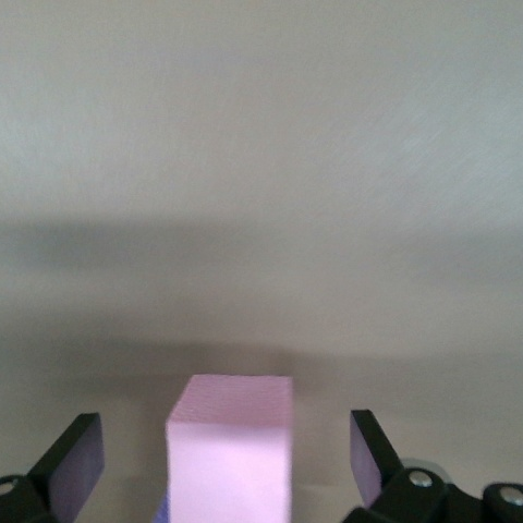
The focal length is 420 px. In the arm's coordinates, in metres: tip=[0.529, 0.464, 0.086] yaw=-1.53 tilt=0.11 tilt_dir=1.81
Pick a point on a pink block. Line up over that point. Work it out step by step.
Pink block: pixel (229, 440)
Where the gripper would land: (252, 343)
Gap right in the image ≈ -0.002 m
Gap up in the image ≈ -0.019 m
Image right, in the arm's axes = (cos(yaw), sin(yaw)) = (cos(-1.53), sin(-1.53)) = (0.041, -0.999)
Image up, in the arm's axes = (-sin(yaw), cos(yaw)) = (0.999, 0.041)
Move = gap right * image right + gap up * image up = -0.002 * (0.041, -0.999) + (-0.019) * (0.999, 0.041) = (-0.019, 0.001) m
Goal = tip + move = (0.529, 0.464) + (-0.019, 0.001) = (0.510, 0.465) m
Length of the move = sqrt((-0.019)^2 + 0.001^2) = 0.019 m
Lined up before moving (within 0.02 m)? 0.019 < 0.02, so yes
